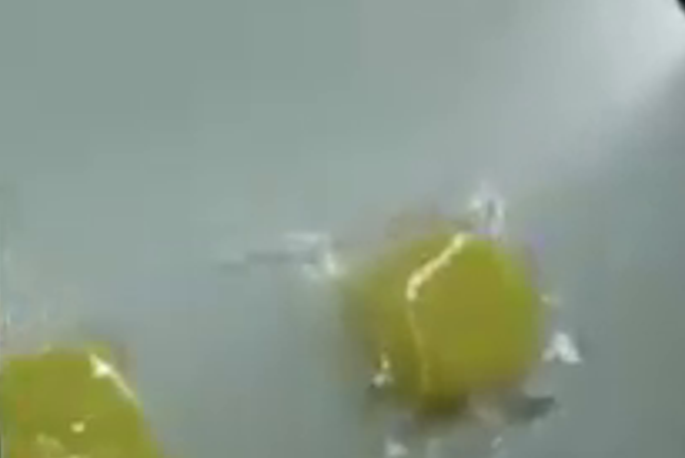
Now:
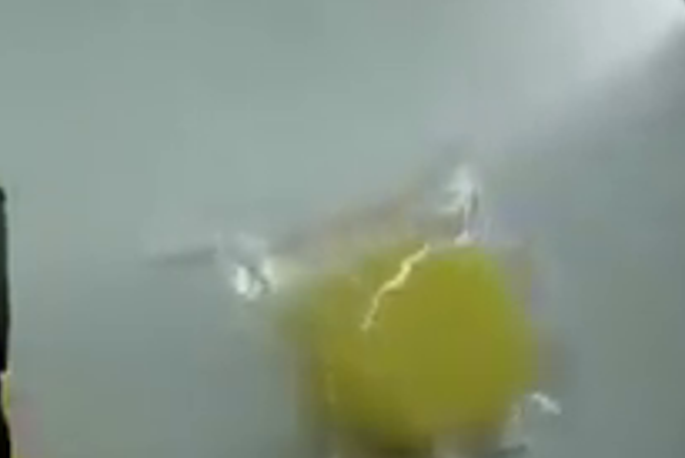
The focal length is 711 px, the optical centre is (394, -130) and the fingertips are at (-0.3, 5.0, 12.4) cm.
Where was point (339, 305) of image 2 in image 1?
[387, 283]
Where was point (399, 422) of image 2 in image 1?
[441, 379]
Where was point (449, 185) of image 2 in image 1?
[472, 194]
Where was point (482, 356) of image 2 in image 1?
[506, 320]
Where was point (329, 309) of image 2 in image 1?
[379, 286]
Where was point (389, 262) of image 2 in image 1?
[424, 249]
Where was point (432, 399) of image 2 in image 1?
[466, 359]
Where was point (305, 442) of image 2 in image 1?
[366, 403]
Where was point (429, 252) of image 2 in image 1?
[456, 240]
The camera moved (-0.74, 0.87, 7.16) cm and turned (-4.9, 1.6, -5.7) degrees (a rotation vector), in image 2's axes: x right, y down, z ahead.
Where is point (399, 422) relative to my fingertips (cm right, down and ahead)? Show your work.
Same point in image 1: (441, 379)
Lens distortion: too large to triangulate
Depth: about 15.9 cm
Right of the camera: about 0.1 cm
Down from the camera: about 15.9 cm
From the fingertips = (right, down, depth) - fingertips = (0.1, 15.9, 15.9) - (-0.3, 5.0, 12.4) = (0.4, 10.9, 3.5) cm
Between the fingers? no
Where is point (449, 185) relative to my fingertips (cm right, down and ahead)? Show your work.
Same point in image 1: (472, 194)
Lens distortion: too large to triangulate
Depth: about 30.4 cm
Right of the camera: about 2.5 cm
Down from the camera: about 14.5 cm
From the fingertips = (right, down, depth) - fingertips = (2.5, 14.5, 30.4) - (-0.3, 5.0, 12.4) = (2.8, 9.5, 18.0) cm
Between the fingers? no
